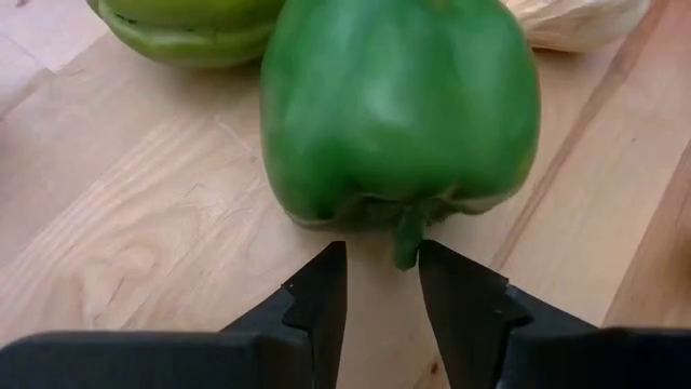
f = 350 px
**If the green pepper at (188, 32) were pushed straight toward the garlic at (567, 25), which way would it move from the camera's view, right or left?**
Right

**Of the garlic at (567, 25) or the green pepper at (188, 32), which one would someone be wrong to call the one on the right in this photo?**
The green pepper

